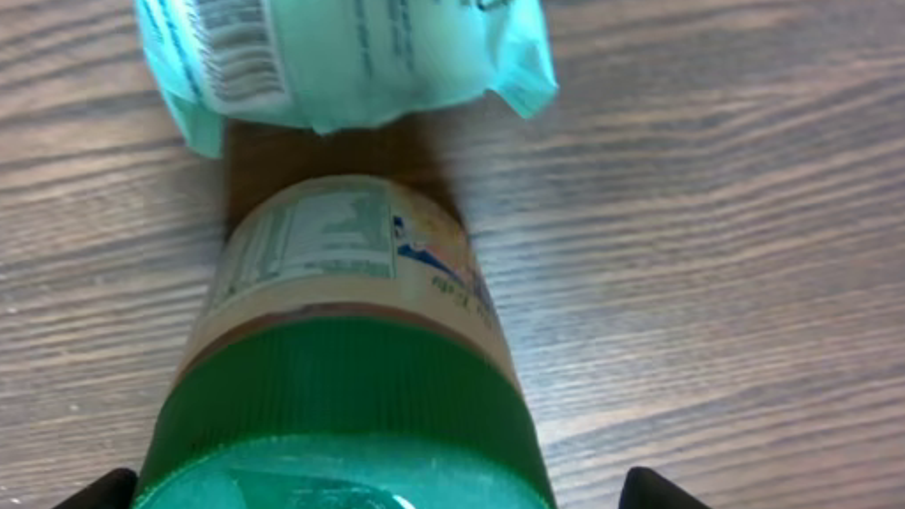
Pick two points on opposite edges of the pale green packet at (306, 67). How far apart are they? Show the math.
Real size ≈ 7.7 cm
Opposite edges: (149, 67), (554, 67)
Size in the image = 554 − 149 = 405 px
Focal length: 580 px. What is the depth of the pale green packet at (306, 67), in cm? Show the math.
Depth = focal length × real size ÷ size in the image = 580 × 7.7 ÷ 405 = 11.0 cm
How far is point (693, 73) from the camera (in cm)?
12.6
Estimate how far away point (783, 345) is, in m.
0.168
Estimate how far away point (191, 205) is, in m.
0.142
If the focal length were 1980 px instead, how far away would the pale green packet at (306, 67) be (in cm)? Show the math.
Depth = focal length × real size ÷ size in the image = 1980 × 7.7 ÷ 405 = 37.6 cm
